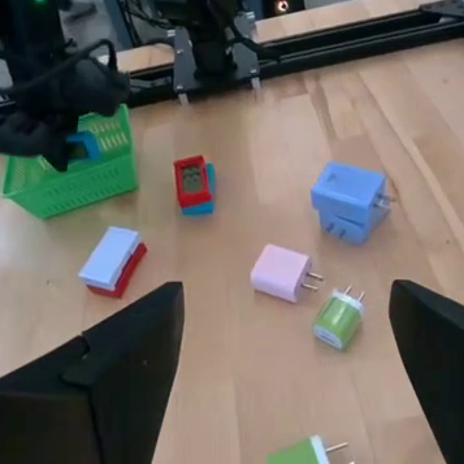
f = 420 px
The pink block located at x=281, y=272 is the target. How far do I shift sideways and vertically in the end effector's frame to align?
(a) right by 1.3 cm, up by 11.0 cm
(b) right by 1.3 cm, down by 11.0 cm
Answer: b
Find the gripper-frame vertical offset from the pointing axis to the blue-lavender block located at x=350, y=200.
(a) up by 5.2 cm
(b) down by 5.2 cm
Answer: b
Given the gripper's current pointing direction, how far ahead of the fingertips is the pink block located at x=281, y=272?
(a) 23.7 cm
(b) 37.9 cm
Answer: a
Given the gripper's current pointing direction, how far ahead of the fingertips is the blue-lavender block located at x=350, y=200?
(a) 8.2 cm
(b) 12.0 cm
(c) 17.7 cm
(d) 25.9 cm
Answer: d
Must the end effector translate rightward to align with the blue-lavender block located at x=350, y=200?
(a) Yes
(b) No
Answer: a
